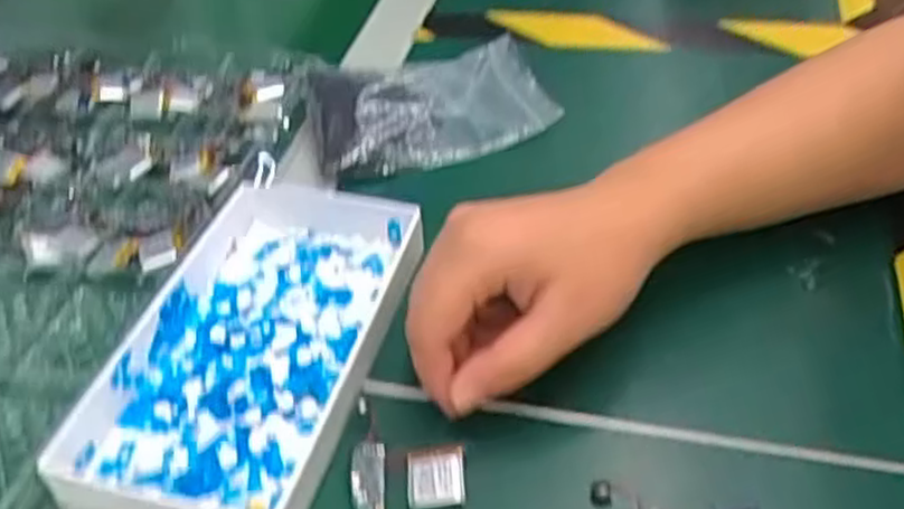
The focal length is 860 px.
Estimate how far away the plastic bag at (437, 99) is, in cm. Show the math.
Edge pixels: (319, 152), (563, 109)
Actual size ~ 14.7 cm
Apparent size = sqrt((563 - 319)**2 + (152 - 109)**2) = 248 px
Depth = focal length * actual size / apparent size = 860 * 14.7 / 248 = 51.0 cm
